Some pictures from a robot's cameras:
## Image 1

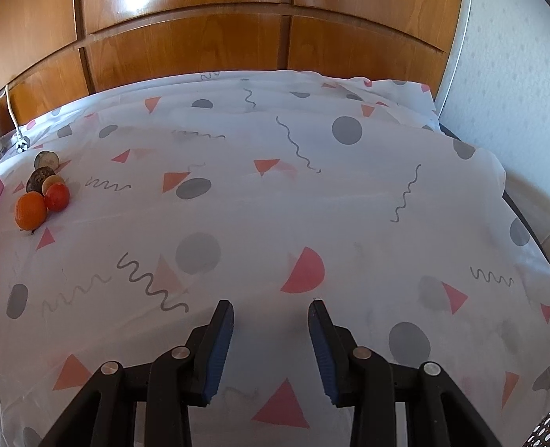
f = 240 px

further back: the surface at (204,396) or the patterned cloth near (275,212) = patterned cloth near (275,212)
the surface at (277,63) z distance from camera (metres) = 0.385
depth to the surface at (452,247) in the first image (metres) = 0.172
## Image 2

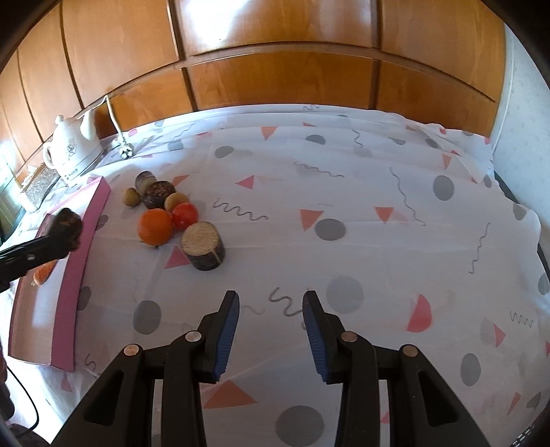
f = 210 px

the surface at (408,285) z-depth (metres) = 0.151
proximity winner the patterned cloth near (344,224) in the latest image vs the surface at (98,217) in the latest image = patterned cloth near (344,224) in the latest image
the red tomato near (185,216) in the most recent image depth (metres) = 0.201
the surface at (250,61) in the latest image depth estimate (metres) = 0.302
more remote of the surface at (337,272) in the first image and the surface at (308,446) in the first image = surface at (337,272) in the first image
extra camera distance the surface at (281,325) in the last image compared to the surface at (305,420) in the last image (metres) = 0.047
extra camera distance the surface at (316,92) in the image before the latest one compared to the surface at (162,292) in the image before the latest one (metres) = 0.240
